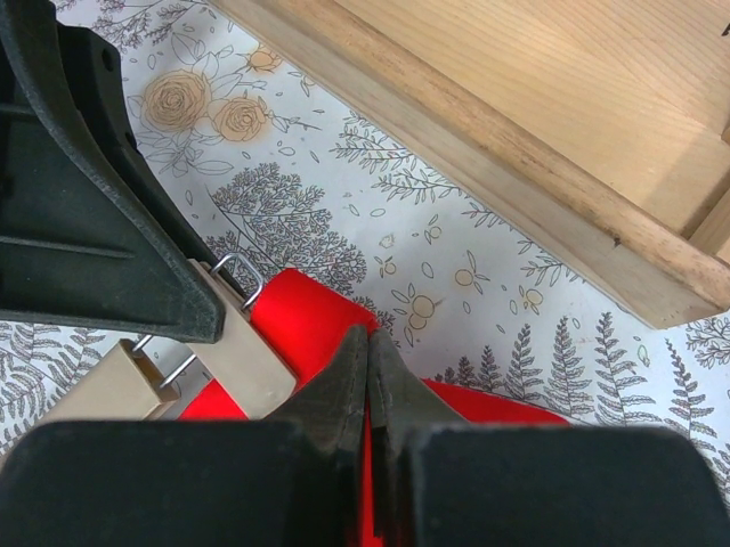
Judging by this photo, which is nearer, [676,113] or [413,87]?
[413,87]

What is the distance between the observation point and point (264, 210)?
0.839 feet

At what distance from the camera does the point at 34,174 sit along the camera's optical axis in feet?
0.50

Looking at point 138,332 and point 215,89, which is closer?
point 138,332

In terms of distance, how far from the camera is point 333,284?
0.798 ft

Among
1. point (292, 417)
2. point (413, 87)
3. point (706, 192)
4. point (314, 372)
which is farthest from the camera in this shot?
point (706, 192)

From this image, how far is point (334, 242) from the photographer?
24.8 cm

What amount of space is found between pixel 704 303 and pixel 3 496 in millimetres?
204

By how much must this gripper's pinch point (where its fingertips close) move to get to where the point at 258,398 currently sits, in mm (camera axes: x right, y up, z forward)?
(-35, -20, 6)

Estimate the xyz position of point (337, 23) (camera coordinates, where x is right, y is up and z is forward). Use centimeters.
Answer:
(-1.2, 10.9, 21.6)

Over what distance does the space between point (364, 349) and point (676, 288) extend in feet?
0.43

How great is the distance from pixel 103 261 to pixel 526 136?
6.26 inches

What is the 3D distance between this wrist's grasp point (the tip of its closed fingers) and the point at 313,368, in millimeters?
21

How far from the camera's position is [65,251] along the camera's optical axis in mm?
154

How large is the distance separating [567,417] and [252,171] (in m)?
0.20

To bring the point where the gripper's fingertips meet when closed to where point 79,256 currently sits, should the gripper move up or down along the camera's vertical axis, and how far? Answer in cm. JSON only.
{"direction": "up", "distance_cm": 2.4}

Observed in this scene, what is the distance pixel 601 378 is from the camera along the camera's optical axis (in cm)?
22.0

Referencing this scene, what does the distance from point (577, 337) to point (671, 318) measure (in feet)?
0.13

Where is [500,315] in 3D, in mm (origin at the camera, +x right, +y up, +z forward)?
(64, -20, 232)

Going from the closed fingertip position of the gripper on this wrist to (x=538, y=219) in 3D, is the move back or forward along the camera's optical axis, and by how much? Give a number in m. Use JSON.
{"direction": "forward", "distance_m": 0.064}

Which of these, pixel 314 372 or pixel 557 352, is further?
pixel 557 352

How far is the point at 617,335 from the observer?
0.22 m

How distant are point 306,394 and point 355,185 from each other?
17.6 cm

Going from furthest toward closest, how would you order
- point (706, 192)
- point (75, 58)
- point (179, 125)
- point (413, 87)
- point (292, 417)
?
point (179, 125), point (706, 192), point (413, 87), point (75, 58), point (292, 417)

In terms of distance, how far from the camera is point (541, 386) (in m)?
0.22

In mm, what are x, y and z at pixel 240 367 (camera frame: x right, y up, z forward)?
(-39, -30, 156)

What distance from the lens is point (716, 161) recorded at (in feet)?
0.77
